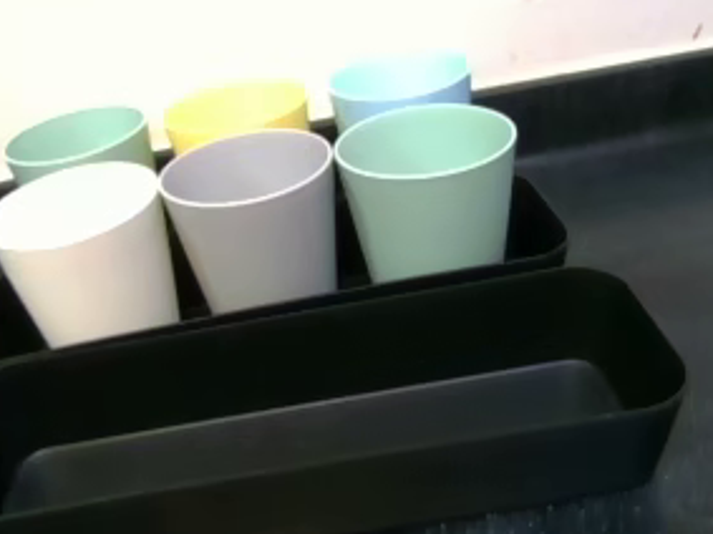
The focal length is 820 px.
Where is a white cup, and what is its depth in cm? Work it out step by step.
Location: (96, 202)
Edges: (7, 269), (165, 236)
Apparent size = √((165 - 7)² + (269 - 236)²) = 161 px
Physical size ≈ 6.6 cm
Distance from the camera = focal length · physical size / apparent size = 820 · 6.6 / 161 = 33.6 cm
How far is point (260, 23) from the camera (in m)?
0.46
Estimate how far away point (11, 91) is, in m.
0.46
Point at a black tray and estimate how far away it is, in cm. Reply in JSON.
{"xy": [492, 386], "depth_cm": 33.5}
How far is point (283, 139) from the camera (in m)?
0.38
